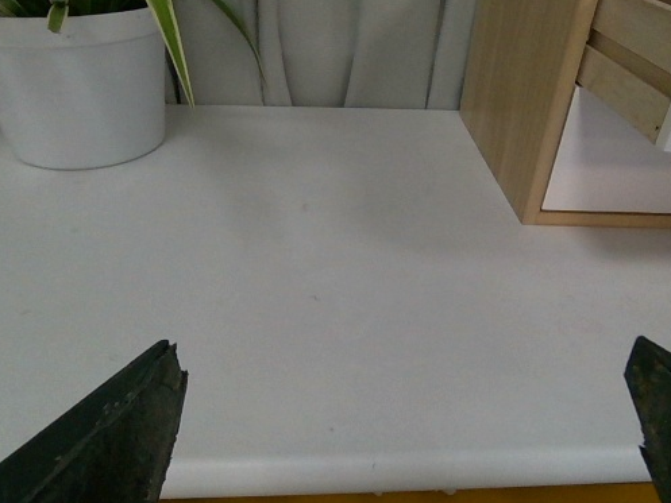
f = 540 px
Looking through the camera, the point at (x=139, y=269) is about 37.7 cm away.
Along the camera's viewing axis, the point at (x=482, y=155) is 55.8 cm out.
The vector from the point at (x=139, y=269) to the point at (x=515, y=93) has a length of 34.0 cm.
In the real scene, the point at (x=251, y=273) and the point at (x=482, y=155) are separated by 30.2 cm, point to point.
